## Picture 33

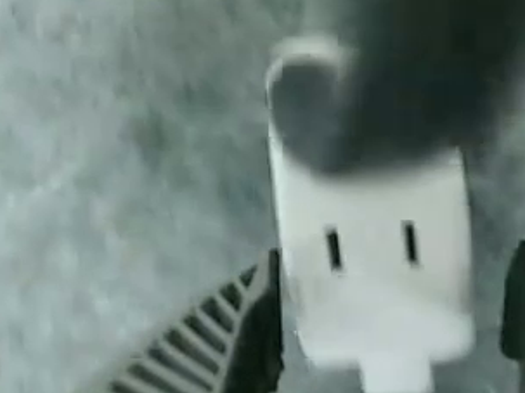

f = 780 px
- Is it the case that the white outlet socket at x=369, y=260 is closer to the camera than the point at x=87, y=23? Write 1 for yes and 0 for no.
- 1
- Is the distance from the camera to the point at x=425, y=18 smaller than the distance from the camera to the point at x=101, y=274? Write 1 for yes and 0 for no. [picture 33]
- 1
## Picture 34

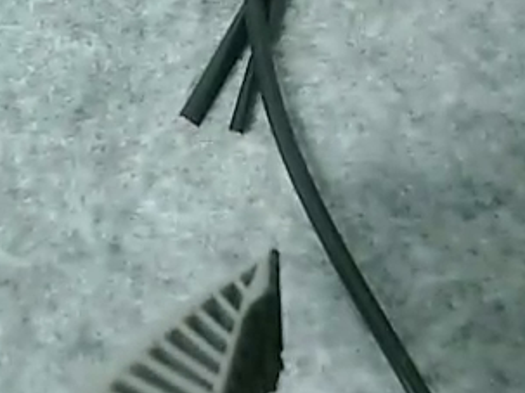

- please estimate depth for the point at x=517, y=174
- around 15.7 cm
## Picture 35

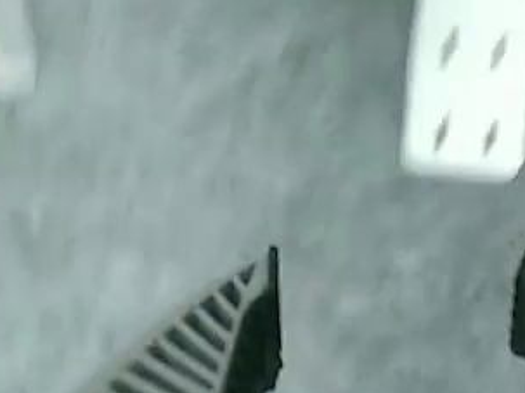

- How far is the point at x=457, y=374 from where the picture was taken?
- around 21.8 cm
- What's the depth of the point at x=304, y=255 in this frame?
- around 22.2 cm
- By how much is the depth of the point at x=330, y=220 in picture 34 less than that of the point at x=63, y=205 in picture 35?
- 7.4 cm
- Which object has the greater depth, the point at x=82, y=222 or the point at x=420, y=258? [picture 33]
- the point at x=82, y=222
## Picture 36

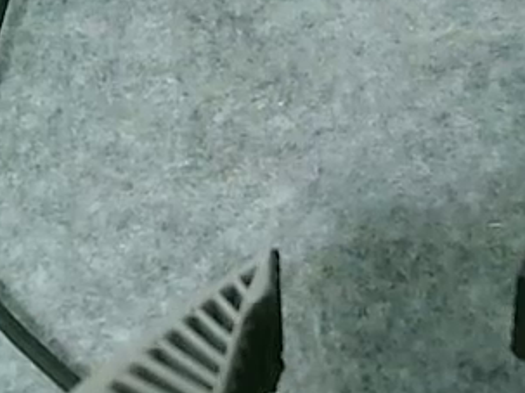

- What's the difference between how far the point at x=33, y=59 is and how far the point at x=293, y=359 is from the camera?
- around 5.7 cm
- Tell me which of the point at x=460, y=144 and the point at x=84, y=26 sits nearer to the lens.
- the point at x=460, y=144
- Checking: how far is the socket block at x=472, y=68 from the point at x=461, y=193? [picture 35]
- around 4.0 cm
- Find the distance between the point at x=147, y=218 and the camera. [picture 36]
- around 20.8 cm
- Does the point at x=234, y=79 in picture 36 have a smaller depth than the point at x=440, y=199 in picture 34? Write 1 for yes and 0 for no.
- 0
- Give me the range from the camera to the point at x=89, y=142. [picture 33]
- around 15.2 cm
